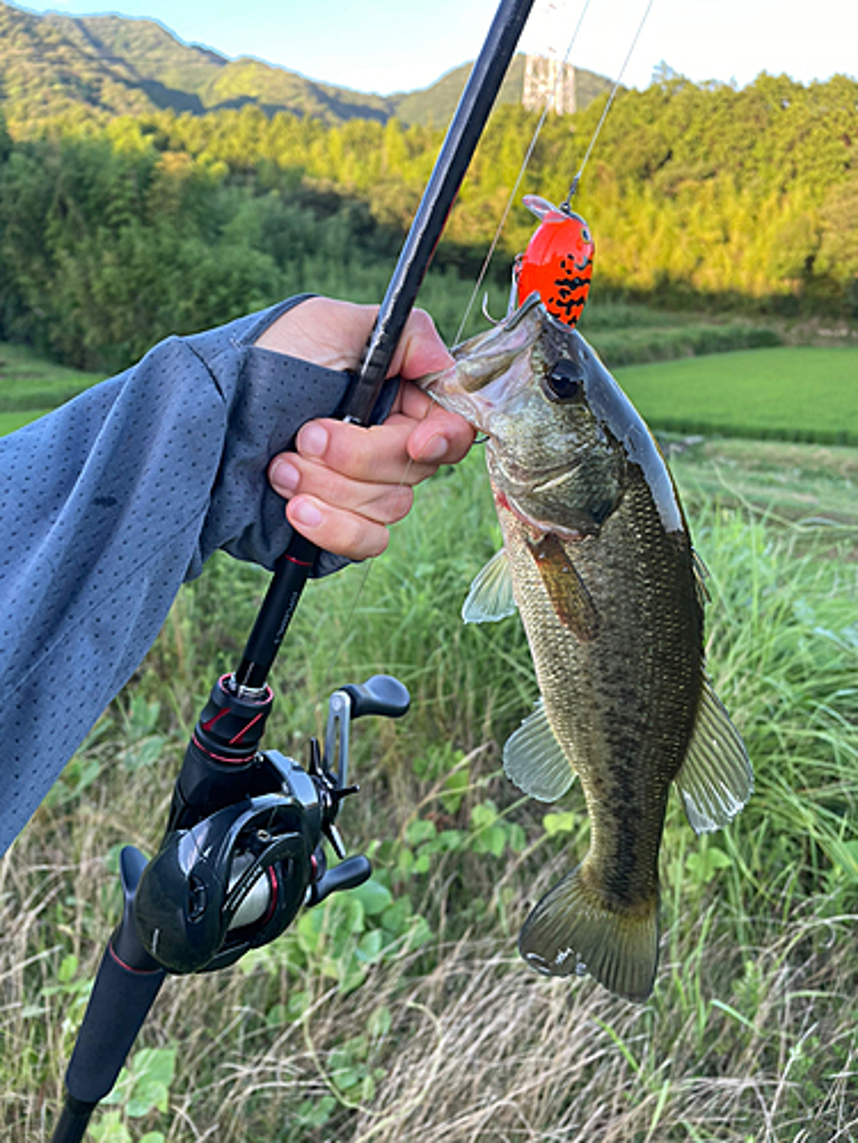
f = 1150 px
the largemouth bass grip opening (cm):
9
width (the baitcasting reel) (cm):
8
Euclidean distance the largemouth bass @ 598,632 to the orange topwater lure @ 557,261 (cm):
14
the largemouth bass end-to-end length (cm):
27
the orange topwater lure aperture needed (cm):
3
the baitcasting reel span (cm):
14
